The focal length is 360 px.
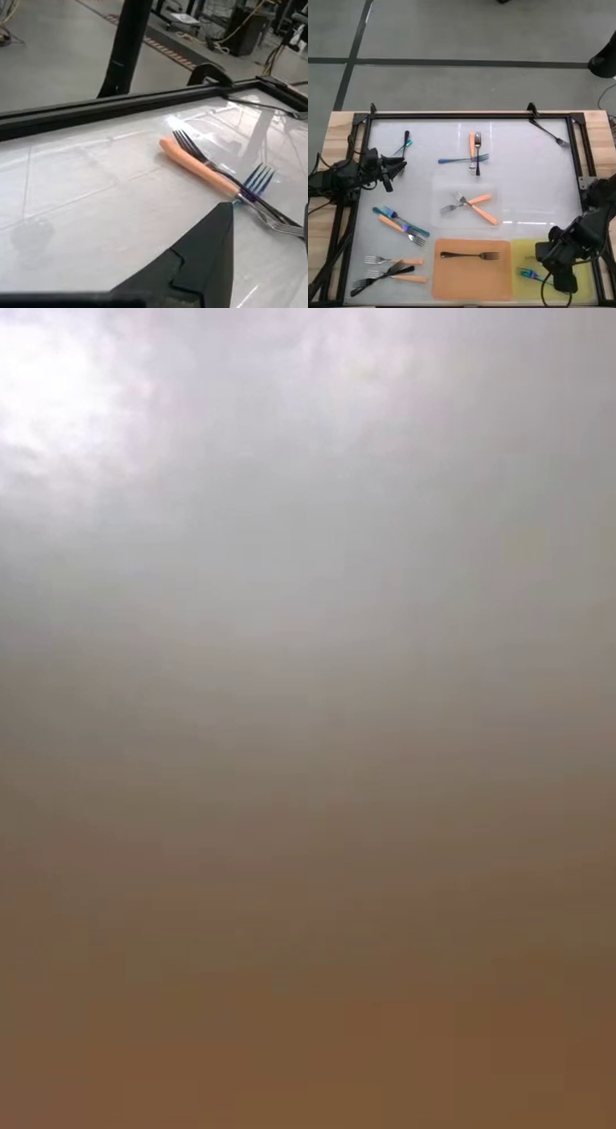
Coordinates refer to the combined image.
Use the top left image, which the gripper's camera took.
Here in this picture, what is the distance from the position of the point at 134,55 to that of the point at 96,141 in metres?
1.744

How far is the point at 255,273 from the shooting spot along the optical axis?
0.304 metres

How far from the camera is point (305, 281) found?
12.09 inches

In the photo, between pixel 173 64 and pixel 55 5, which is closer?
pixel 173 64

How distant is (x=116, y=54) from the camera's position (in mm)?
2090

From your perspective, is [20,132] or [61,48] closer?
[20,132]

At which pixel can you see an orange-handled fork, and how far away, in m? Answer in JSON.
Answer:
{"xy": [211, 175], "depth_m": 0.403}

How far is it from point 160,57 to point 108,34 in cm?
60.0

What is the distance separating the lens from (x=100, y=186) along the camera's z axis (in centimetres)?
35.8

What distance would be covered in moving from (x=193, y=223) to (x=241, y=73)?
406.9 cm

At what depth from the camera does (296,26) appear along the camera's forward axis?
3.742 feet

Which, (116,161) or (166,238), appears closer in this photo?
(166,238)

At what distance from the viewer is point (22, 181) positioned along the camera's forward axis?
13.44 inches

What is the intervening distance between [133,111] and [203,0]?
5.166 meters

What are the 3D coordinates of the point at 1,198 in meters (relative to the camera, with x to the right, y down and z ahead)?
(-0.117, 0.035, 0.319)

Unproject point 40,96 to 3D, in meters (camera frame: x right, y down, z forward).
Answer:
(-0.665, -0.347, 2.411)

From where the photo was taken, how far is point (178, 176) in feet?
1.327

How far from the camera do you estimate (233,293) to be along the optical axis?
0.282 metres
